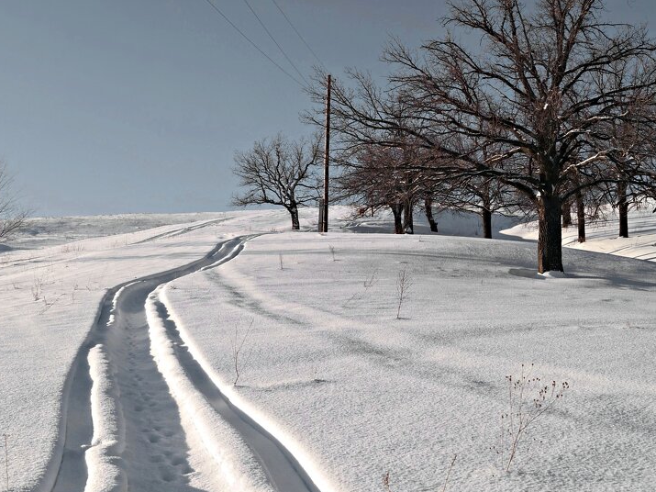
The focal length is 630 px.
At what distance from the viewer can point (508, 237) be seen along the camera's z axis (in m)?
44.6

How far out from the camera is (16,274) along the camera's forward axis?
54.1ft

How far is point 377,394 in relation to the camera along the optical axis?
4.67 meters

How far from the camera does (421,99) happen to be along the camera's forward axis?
46.7 feet

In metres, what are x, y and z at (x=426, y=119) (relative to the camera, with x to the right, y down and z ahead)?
(2.28, -2.94, 14.53)

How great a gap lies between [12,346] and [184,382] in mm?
2591

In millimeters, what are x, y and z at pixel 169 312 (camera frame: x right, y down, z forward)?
(-2275, 946, 9037)

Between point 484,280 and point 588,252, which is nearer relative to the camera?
point 484,280

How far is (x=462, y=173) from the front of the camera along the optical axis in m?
14.3

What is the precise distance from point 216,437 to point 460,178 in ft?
39.3

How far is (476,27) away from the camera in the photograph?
15.1 metres

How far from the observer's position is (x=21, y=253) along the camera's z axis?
3338 cm

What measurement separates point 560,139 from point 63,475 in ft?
43.2

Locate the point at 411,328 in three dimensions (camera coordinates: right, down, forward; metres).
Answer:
(0.96, 0.94, 7.32)

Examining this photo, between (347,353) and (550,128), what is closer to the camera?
(347,353)

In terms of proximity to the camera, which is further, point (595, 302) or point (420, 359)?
point (595, 302)

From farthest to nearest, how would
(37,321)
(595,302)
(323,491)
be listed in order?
(595,302), (37,321), (323,491)

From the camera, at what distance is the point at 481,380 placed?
497cm

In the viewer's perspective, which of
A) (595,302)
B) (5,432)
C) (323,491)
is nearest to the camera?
(323,491)

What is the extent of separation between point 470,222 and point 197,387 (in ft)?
163

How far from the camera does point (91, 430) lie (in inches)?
165

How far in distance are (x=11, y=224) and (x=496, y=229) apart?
37.4 m

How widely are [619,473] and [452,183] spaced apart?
12.6 m
